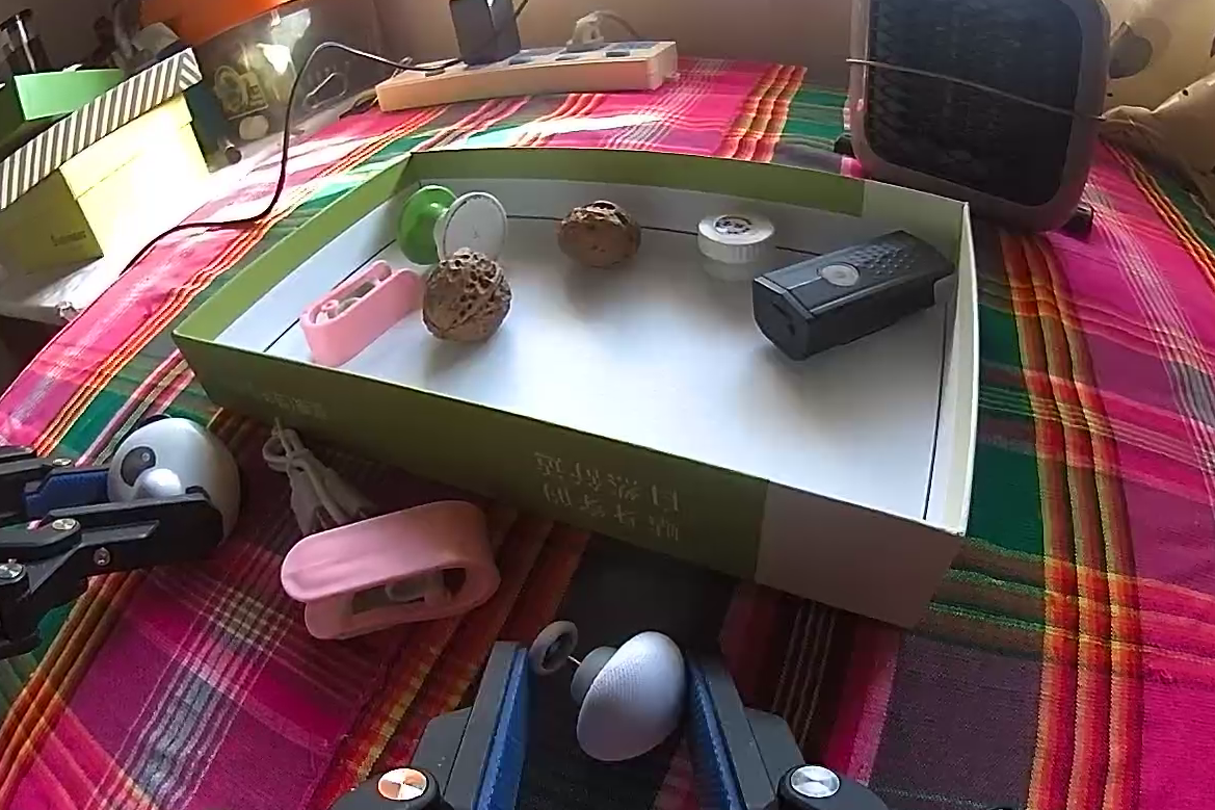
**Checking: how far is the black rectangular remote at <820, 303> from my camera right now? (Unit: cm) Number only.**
16.5

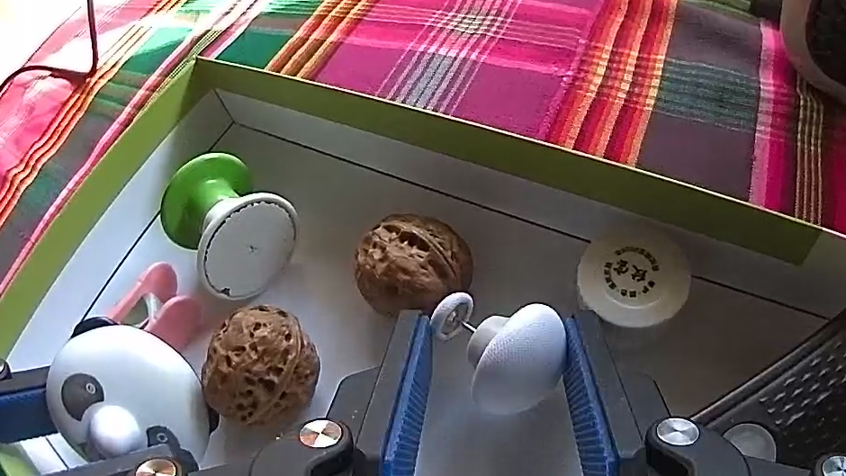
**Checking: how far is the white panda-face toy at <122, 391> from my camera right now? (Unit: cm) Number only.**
10.5

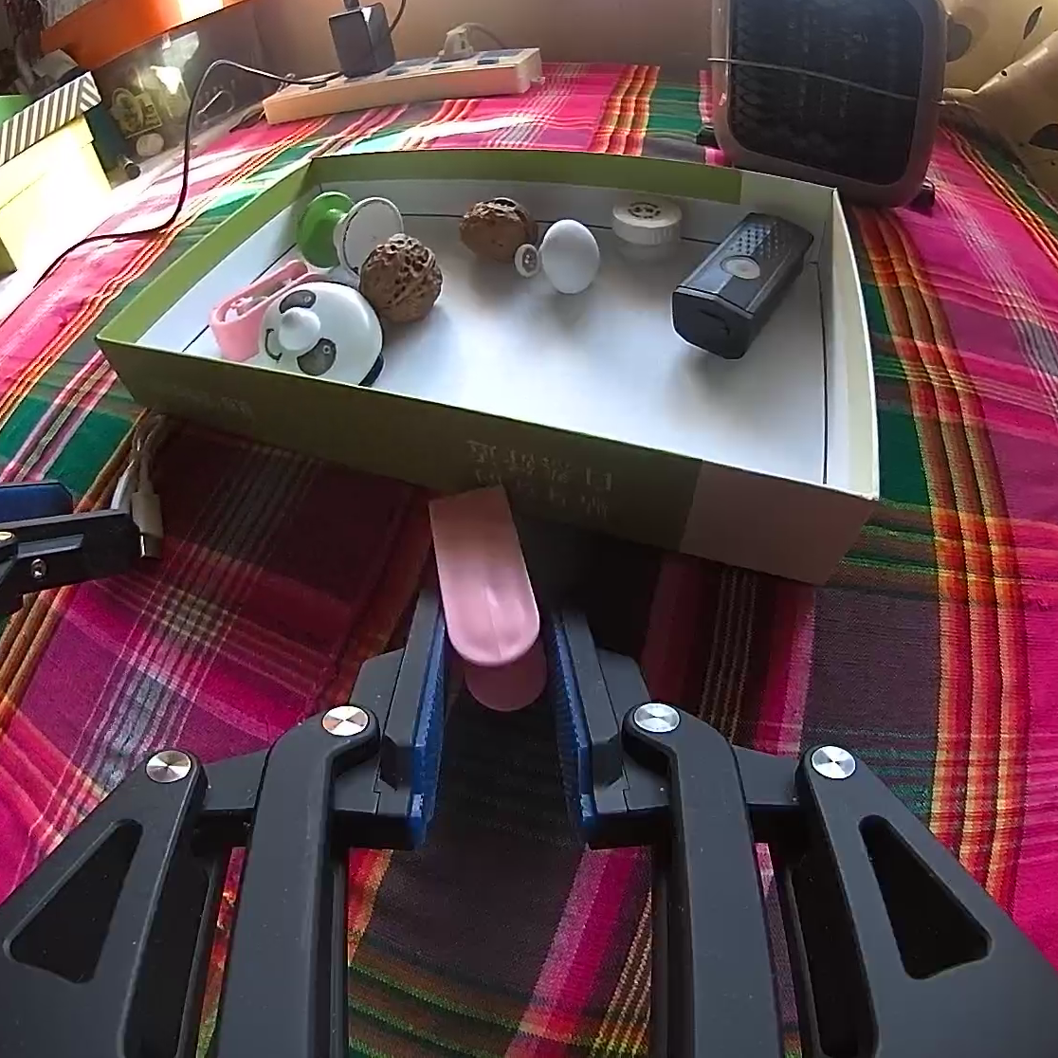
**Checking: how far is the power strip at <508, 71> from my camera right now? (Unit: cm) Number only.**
37.9

